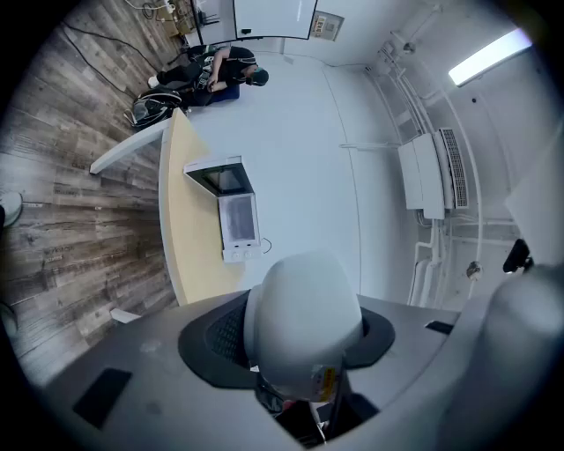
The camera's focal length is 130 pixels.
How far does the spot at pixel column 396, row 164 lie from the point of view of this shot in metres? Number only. 1.5
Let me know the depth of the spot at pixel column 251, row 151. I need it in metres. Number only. 1.3
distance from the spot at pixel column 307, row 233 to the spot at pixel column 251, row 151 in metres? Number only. 1.1
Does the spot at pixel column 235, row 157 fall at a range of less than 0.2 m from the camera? no
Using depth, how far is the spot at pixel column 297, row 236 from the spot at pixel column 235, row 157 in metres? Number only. 1.1
